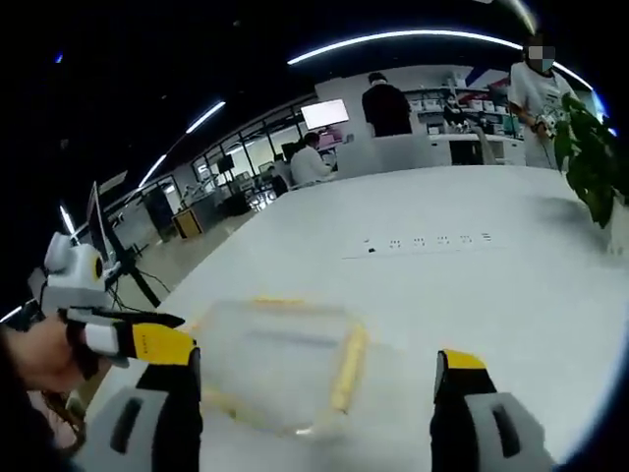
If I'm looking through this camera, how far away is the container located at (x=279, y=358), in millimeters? That's 214 millimeters.
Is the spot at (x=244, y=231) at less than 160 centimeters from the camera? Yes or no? yes
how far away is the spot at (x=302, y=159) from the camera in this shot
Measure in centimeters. Close to 211.8 centimeters.
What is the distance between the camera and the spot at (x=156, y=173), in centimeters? That's 451.9 centimeters.
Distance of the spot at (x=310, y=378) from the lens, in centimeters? The spot at (x=310, y=378) sits about 18.3 centimeters away.
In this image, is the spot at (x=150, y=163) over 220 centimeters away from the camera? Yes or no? yes
